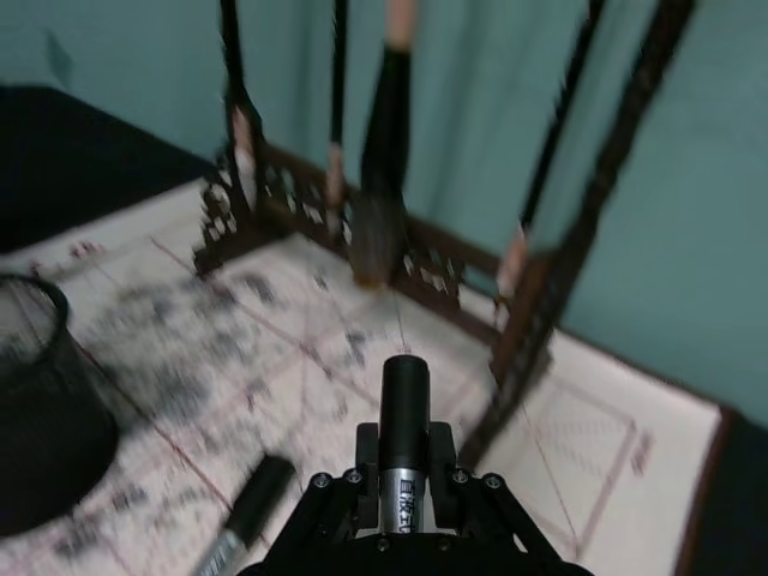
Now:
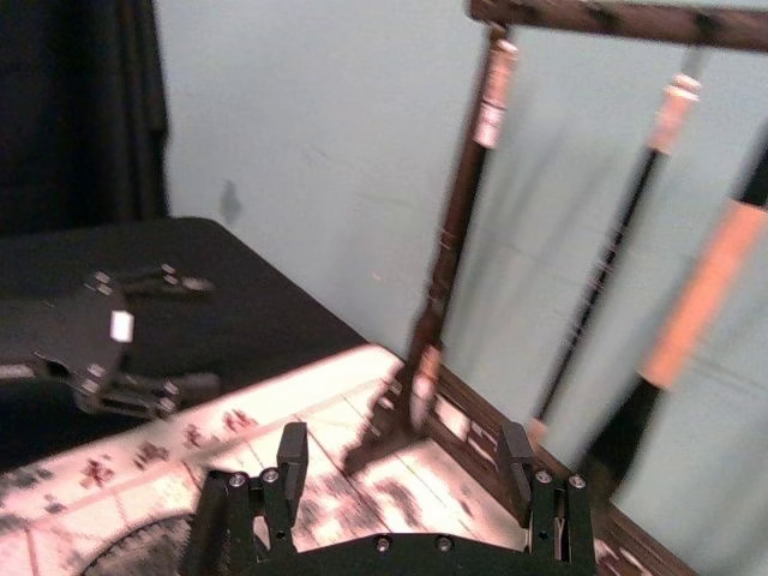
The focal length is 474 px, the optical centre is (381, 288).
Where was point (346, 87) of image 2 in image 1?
out of view
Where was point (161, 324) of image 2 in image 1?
out of view
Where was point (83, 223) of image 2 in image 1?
out of view
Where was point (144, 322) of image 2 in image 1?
out of view
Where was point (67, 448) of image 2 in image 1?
out of view
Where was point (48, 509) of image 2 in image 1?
out of view
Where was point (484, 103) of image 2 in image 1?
out of view
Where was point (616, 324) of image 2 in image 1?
out of view
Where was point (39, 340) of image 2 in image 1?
out of view
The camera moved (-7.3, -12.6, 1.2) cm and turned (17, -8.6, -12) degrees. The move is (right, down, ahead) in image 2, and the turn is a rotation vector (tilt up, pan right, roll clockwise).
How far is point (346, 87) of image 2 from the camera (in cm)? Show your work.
In image 1: out of view, so can't triangulate
Estimated depth ≈ 50.5 cm
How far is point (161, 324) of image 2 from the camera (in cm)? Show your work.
In image 1: out of view, so can't triangulate
Estimated depth ≈ 52.4 cm
